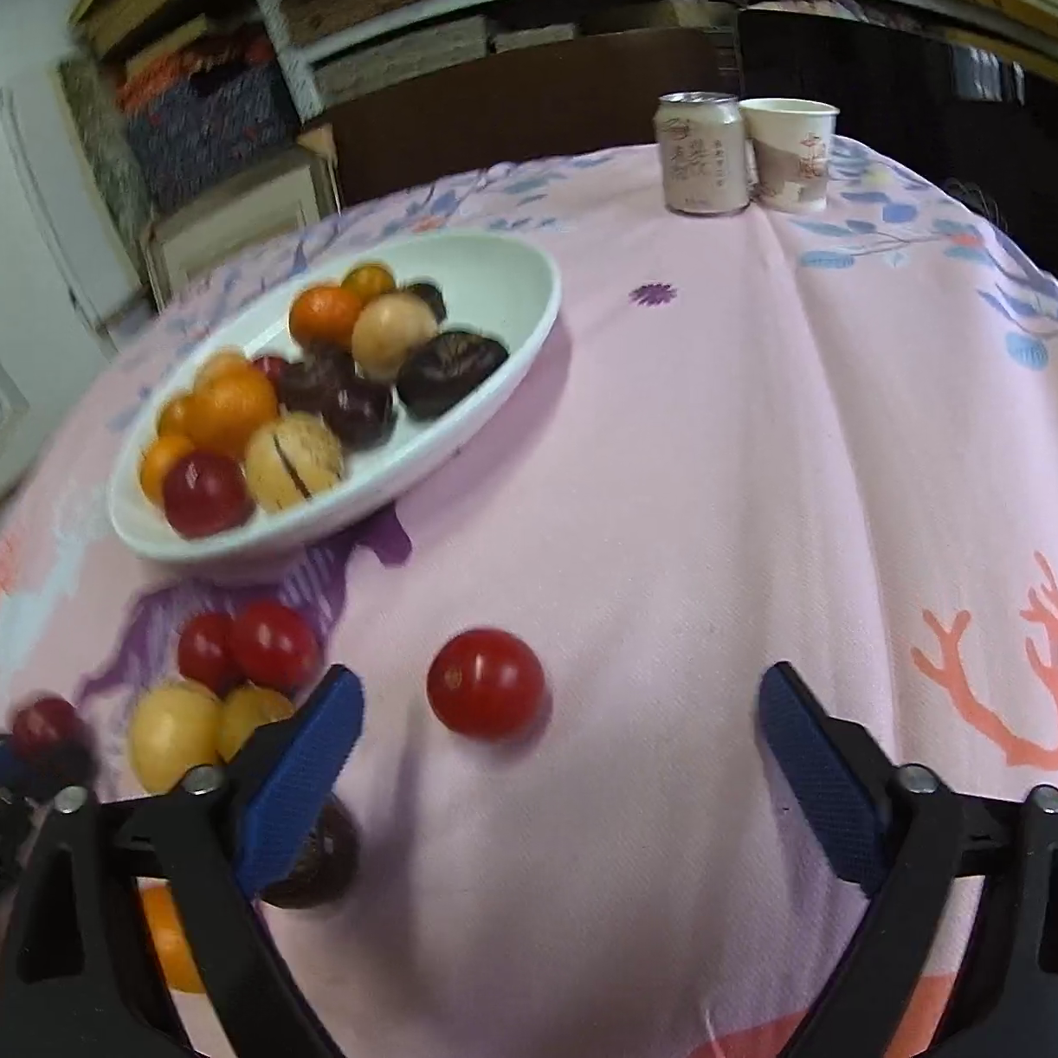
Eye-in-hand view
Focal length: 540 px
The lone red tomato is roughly 30mm across.
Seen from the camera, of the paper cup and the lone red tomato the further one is the paper cup.
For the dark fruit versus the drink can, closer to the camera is the dark fruit.
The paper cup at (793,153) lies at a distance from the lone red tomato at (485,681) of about 377mm.
